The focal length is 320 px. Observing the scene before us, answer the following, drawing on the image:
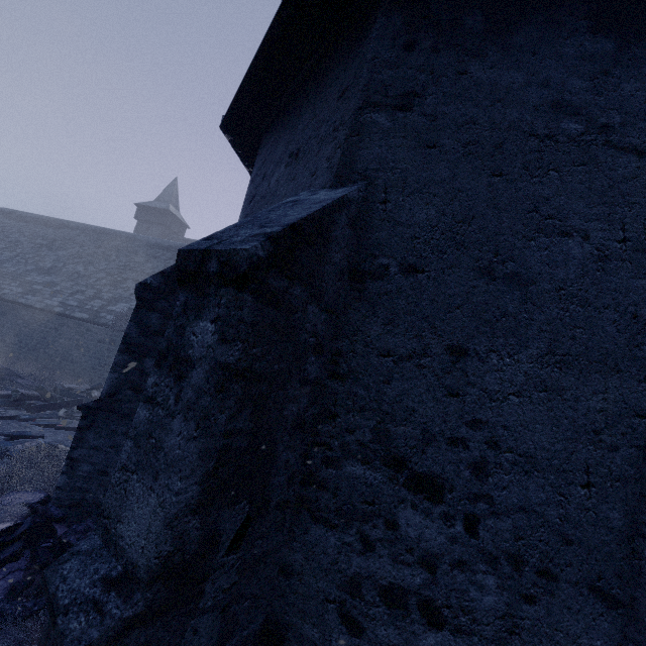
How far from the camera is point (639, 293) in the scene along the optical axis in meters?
2.34

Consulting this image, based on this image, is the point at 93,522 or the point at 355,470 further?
the point at 93,522

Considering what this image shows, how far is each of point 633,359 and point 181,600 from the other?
3.23m

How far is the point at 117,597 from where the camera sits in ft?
4.97

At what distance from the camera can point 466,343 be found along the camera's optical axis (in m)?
2.44

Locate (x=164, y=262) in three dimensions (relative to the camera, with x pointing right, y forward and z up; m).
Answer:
(-9.75, 19.81, 3.68)

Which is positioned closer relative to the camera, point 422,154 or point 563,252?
point 563,252

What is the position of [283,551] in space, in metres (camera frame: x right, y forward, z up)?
(-0.29, 2.39, -1.69)

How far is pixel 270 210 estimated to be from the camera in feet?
8.39

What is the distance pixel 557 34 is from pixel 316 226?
8.97 ft

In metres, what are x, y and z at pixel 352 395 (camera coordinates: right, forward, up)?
(0.23, 2.49, -0.56)

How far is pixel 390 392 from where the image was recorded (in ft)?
8.06

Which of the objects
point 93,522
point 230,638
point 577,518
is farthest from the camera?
point 93,522

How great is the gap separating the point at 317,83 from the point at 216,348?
380 centimetres

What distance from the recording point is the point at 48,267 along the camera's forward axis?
59.7ft

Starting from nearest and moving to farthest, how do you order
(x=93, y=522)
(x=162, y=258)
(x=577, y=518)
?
(x=577, y=518), (x=93, y=522), (x=162, y=258)

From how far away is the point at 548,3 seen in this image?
2.76 metres

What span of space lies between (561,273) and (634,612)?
7.38 ft

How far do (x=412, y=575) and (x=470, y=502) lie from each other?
0.66 meters

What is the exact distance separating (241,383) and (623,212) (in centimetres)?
302

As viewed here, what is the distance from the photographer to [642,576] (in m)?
2.05

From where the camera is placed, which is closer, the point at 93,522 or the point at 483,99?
the point at 483,99

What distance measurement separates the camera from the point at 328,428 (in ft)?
8.12
